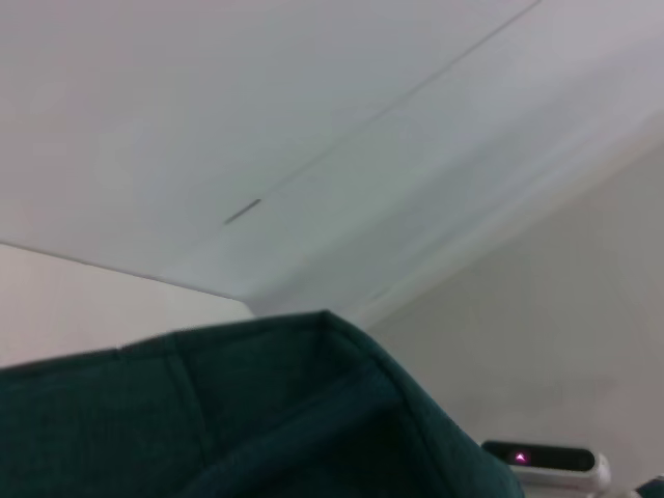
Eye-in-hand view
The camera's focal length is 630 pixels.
How much more depth does the spot at 537,256 have than the spot at 47,147?
Options: 105 centimeters | 11 centimeters | 49 centimeters | 23 centimeters
105 centimeters

If I drew a straight line from the spot at 577,292 to the spot at 537,256, how long would it be?
Options: 11 centimeters | 6 centimeters | 21 centimeters | 40 centimeters
11 centimeters

camera to the spot at 577,292 distance pls
Options: 213 centimeters | 142 centimeters | 320 centimeters | 481 centimeters
142 centimeters

Depth reading at the spot at 125,166?
Options: 46 centimeters | 13 centimeters | 25 centimeters
46 centimeters

Is the separation between the spot at 487,327 and the camera under 110 centimeters?
Options: No | Yes
No

What is the depth value of the spot at 471,381?
Options: 69 centimeters | 145 centimeters
145 centimeters

distance from camera to the spot at 457,412?
Options: 145 centimeters | 68 centimeters
145 centimeters

